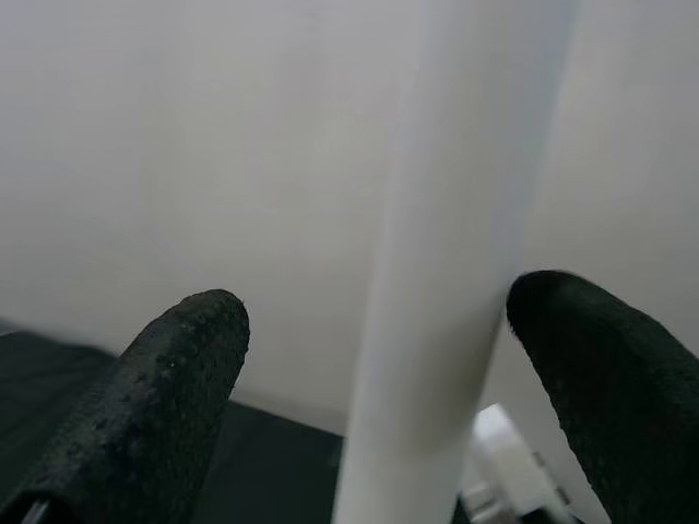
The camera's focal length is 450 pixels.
**Question:** Estimate the camera's range to the spot at (153, 197).
**Answer:** 44.3 cm

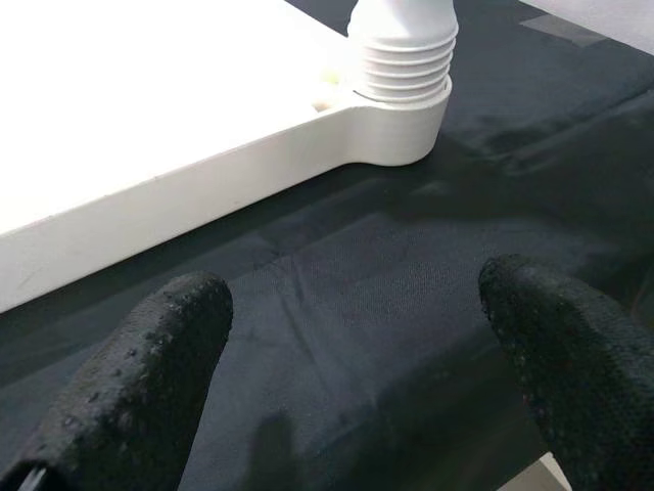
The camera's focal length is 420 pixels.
**Question:** Estimate the camera's range to the spot at (58, 358).
**Answer:** 17.2 cm

